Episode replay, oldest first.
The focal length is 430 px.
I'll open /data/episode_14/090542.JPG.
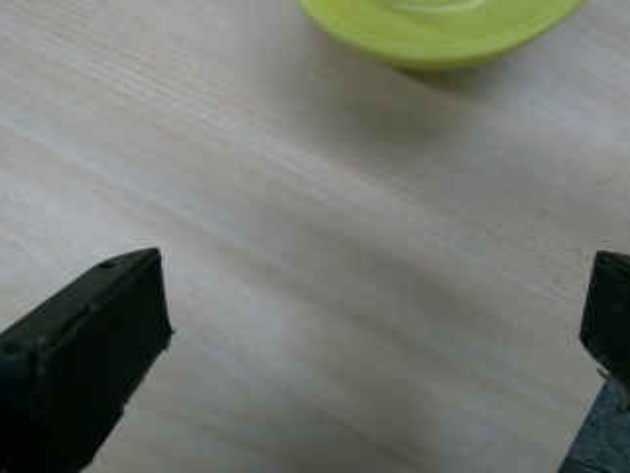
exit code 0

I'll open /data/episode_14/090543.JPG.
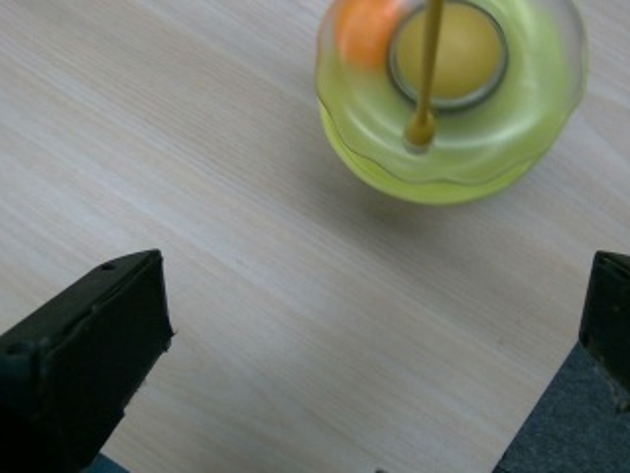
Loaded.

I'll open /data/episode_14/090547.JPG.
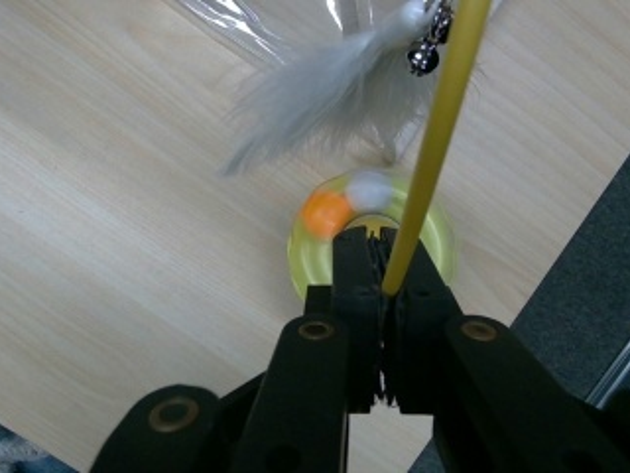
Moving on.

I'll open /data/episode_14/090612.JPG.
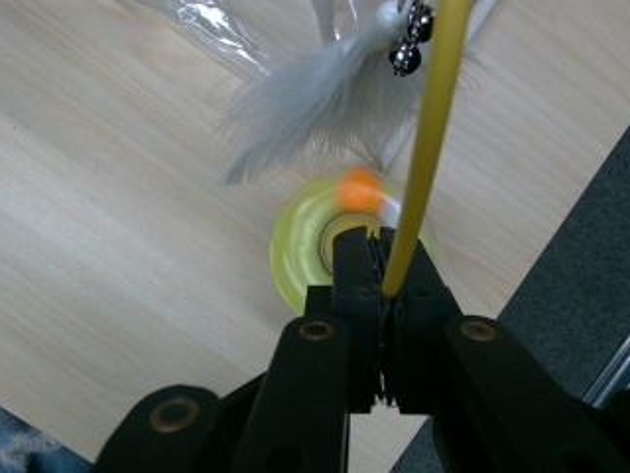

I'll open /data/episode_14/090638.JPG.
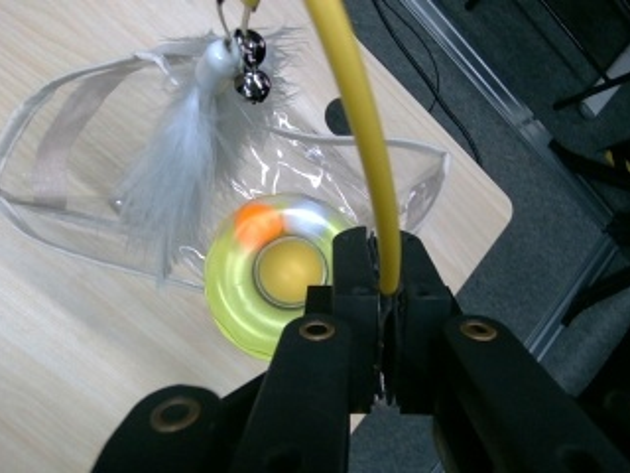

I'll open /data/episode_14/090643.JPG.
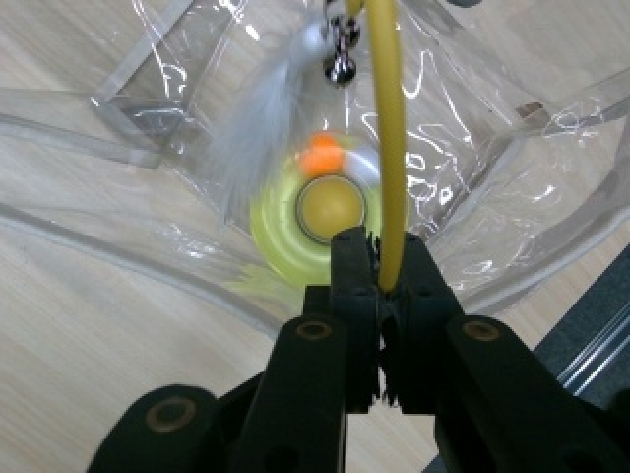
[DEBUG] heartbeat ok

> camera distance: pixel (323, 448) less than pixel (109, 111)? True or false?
True
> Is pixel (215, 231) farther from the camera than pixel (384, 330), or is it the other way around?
Pixel (215, 231)
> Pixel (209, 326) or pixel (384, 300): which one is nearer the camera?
Pixel (384, 300)
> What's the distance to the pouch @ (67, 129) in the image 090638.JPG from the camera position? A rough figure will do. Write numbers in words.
Thirty-six centimetres
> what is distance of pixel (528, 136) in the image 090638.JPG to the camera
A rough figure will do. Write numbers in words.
One hundred thirty-four centimetres
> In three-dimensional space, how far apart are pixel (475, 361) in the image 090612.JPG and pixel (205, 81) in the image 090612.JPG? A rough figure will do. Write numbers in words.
Twenty-seven centimetres
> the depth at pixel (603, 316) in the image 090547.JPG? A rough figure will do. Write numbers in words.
Ninety-four centimetres
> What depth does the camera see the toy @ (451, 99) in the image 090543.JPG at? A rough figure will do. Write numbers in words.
Thirteen centimetres
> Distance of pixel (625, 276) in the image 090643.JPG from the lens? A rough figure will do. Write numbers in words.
One hundred six centimetres
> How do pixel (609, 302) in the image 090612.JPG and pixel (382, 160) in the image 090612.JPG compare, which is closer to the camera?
Pixel (382, 160) in the image 090612.JPG
